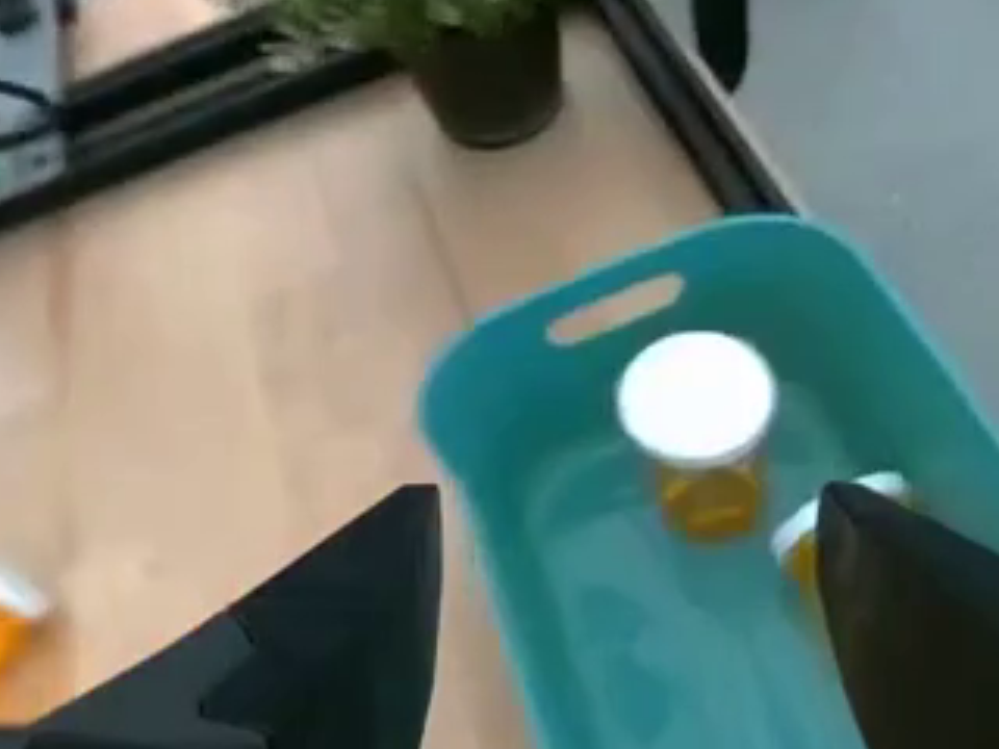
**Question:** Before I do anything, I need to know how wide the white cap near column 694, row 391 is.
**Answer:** ~0.046m.

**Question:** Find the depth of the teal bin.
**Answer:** ~0.307m.

